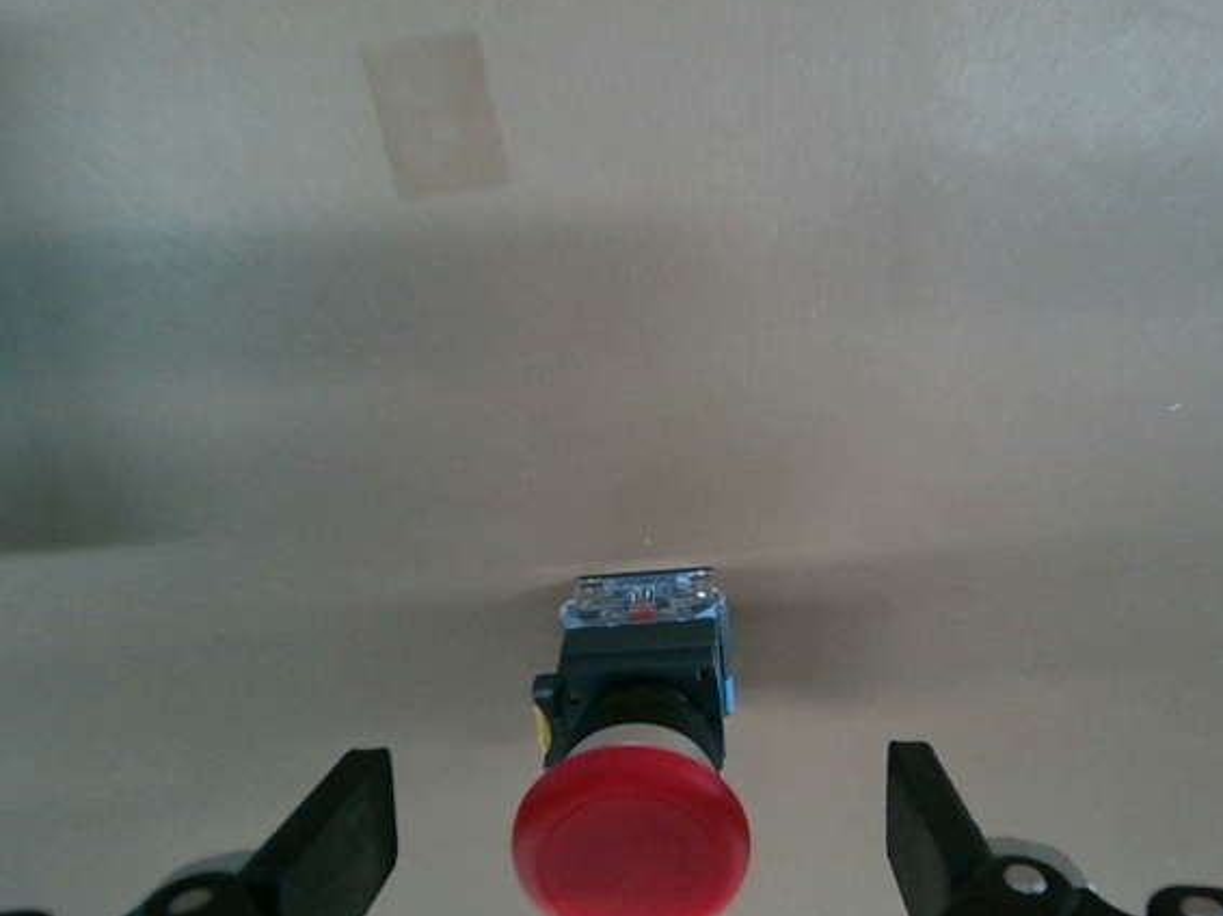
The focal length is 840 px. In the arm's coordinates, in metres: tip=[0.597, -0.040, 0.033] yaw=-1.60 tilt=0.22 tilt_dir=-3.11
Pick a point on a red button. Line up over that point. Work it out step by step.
Red button: pixel (634, 806)
Where the gripper would land: (645, 764)
Gap right in the image ≈ 0.000 m
Gap up in the image ≈ 0.014 m (measured parallel to the ground, though from here the point appears below the landing spot)
Image right, in the arm's axes = (cos(yaw), sin(yaw)) = (cos(-1.60), sin(-1.60)) = (-0.029, -1.000)
Image up, in the arm's axes = (-sin(yaw), cos(yaw)) = (1.000, -0.029)
Move = gap right × image right + gap up × image up = 0.000 × (-0.029, -1.000) + 0.014 × (1.000, -0.029) = (0.014, 0.000) m
Goal = tip + move = (0.597, -0.040) + (0.014, 0.000) = (0.611, -0.040) m
Length of the move = √(0.014² + 0.000²) = 0.014 m
Lined up to begin with (within 0.02 m)? 0.014 < 0.02, so yes
